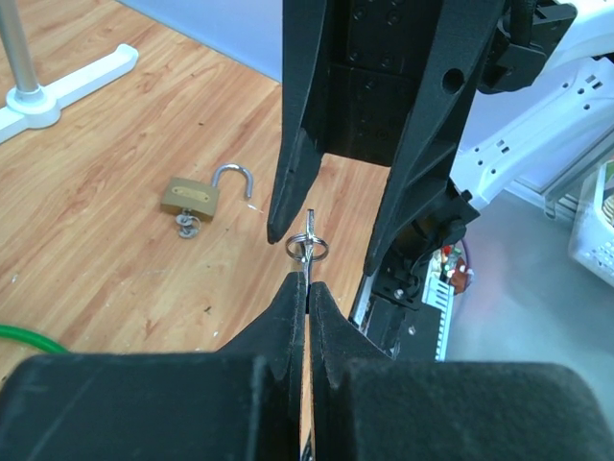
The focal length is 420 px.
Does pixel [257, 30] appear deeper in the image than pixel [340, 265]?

yes

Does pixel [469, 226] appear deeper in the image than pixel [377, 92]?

yes

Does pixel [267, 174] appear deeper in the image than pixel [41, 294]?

yes

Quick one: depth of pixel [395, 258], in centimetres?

58.8 cm

